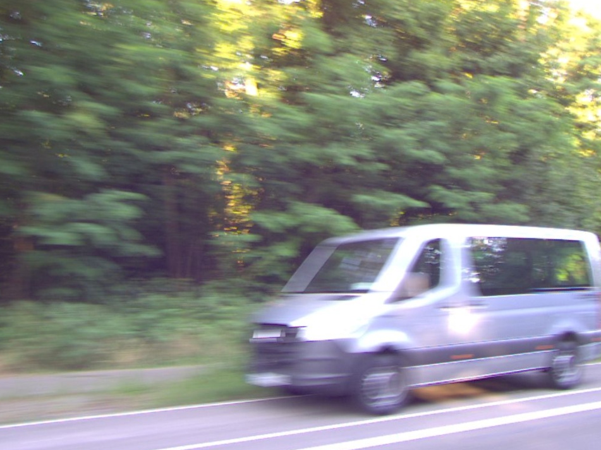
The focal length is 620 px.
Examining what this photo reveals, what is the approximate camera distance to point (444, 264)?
27.2 ft

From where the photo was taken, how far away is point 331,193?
17.3 meters

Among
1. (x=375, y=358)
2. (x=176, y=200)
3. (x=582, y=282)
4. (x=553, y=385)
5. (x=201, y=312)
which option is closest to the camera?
(x=375, y=358)

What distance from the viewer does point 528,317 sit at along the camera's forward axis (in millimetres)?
9069

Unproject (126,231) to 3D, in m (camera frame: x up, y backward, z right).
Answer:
(-0.13, -13.14, -3.77)

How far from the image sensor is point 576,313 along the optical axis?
9.86 m

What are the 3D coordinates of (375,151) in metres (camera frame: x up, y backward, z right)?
(2.10, -19.11, 2.18)

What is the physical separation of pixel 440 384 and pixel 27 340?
7.07 meters

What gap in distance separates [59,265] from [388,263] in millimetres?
7031

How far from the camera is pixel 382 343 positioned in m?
7.65

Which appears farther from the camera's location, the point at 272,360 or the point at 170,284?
the point at 170,284

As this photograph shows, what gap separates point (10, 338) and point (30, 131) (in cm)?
366

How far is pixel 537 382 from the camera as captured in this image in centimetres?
972

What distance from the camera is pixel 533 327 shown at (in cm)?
923

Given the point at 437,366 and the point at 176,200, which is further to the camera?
the point at 176,200

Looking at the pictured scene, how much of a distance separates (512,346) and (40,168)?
11777 millimetres

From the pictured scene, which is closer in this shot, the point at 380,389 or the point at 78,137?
the point at 380,389

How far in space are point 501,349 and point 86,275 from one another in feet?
27.3

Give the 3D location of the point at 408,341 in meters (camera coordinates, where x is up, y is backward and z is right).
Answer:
(-1.37, -7.71, 1.30)

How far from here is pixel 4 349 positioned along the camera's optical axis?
1041 cm

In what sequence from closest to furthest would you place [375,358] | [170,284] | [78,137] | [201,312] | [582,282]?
[375,358] < [582,282] < [78,137] < [201,312] < [170,284]

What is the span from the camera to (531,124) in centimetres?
1753

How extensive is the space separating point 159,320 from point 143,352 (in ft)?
4.00
